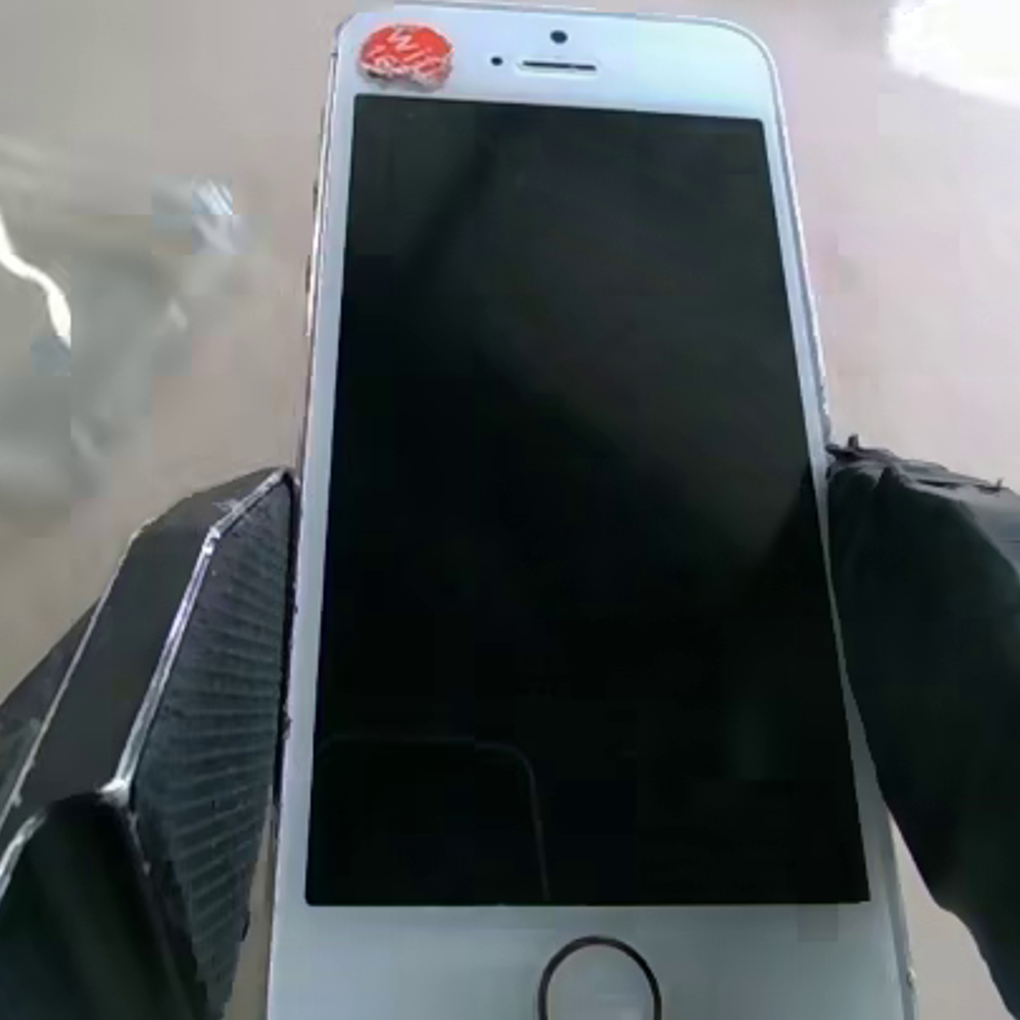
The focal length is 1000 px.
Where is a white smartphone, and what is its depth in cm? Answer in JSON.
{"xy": [571, 718], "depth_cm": 9.1}
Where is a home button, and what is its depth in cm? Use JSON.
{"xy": [594, 978], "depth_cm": 8.2}
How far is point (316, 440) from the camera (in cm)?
10.1
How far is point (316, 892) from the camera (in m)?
0.083
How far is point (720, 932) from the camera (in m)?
0.084
